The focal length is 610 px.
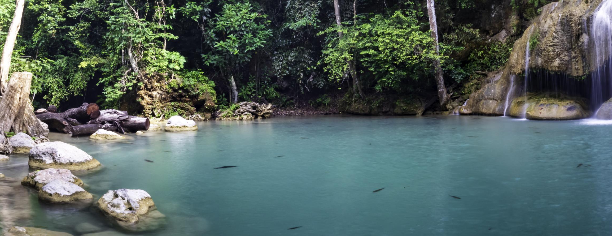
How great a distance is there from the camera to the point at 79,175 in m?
10.2

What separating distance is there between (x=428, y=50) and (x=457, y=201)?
1313cm

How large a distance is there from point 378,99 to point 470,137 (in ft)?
27.8

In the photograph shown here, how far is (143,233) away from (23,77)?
10304 mm

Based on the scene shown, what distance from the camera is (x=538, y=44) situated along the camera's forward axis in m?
17.2

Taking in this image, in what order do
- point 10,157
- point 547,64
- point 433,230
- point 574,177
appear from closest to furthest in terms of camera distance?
point 433,230 < point 574,177 < point 10,157 < point 547,64

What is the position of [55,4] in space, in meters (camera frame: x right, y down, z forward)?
(-9.09, -4.11, 23.91)

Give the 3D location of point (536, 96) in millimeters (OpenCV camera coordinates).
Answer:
(6907, -656, 17760)

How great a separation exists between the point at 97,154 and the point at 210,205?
20.4 ft

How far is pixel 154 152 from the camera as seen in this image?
13363 mm

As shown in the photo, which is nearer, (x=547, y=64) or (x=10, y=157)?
(x=10, y=157)

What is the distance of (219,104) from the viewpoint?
24.2m

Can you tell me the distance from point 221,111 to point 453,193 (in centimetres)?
1636

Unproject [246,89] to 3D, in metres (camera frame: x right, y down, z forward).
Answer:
(-2.27, -1.12, 24.64)

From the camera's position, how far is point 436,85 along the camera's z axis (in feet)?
70.2

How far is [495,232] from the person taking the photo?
589 centimetres

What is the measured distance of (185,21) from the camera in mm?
24643

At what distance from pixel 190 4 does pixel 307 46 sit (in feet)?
15.0

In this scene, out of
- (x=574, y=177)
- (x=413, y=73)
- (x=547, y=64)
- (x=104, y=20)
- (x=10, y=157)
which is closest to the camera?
(x=574, y=177)

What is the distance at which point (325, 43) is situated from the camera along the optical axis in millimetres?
23215

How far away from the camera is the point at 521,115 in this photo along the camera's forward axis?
1754cm

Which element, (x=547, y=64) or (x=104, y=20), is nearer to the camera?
(x=547, y=64)
